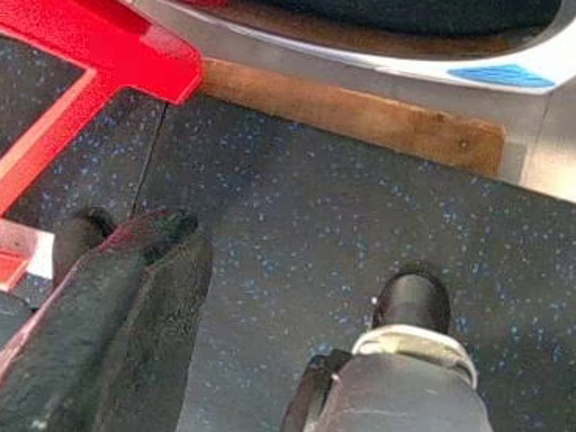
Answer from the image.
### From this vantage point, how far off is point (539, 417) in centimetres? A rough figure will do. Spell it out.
Sixty-one centimetres.

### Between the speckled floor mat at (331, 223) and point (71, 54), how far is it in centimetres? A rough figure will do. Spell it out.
Twenty-nine centimetres.

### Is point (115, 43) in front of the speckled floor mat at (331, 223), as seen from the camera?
Yes.

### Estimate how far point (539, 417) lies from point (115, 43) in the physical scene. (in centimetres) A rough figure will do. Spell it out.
Fifty-two centimetres.

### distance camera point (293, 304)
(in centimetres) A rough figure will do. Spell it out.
Sixty-five centimetres.

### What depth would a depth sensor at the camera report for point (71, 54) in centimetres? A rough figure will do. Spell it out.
Fifty-one centimetres.

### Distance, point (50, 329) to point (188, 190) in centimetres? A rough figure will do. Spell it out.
Sixty-one centimetres.

